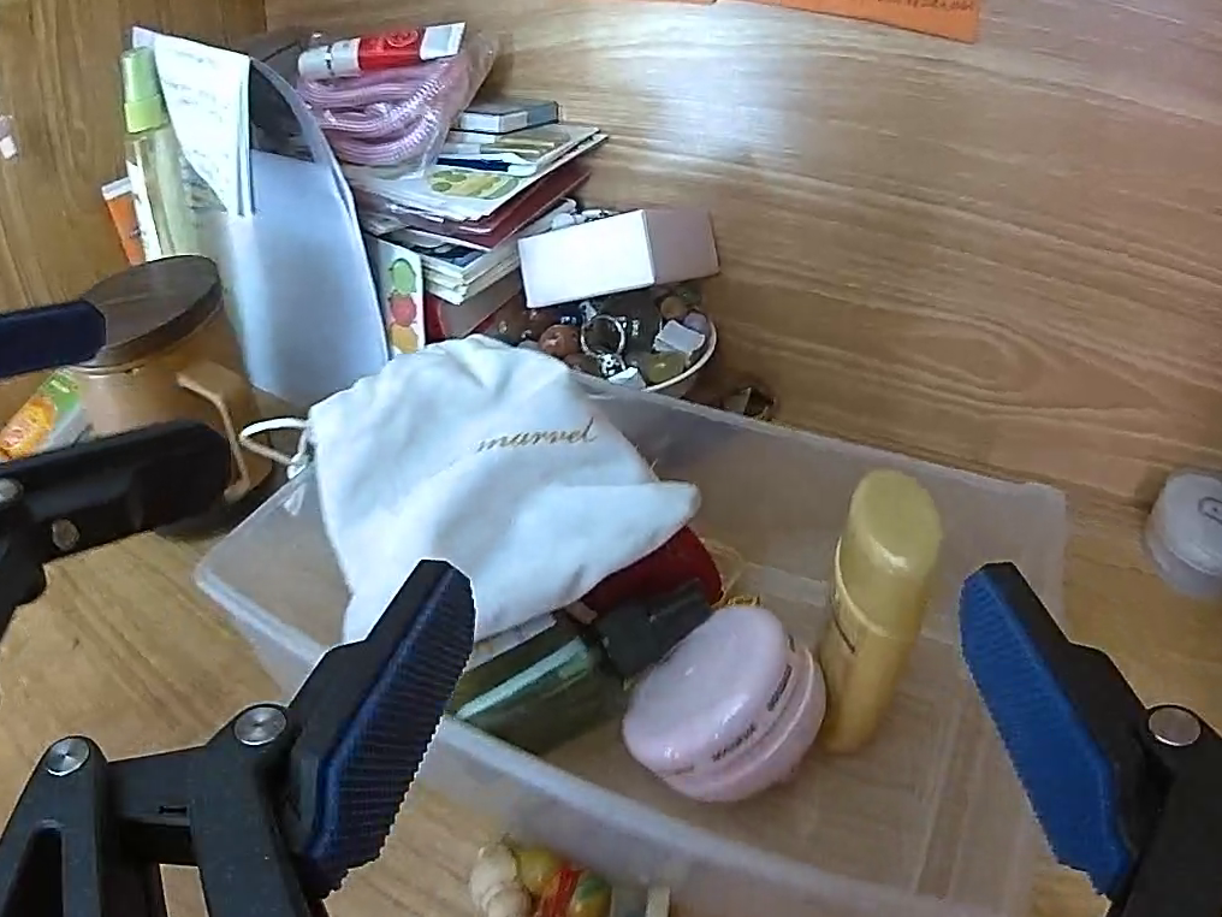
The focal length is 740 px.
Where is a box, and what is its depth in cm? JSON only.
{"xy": [640, 248], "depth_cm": 31.6}
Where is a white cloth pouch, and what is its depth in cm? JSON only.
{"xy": [473, 455], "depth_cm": 20.2}
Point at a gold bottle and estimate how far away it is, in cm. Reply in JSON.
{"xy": [888, 548], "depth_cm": 18.2}
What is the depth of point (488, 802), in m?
0.190
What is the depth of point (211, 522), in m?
0.294
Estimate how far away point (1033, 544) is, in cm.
23.9
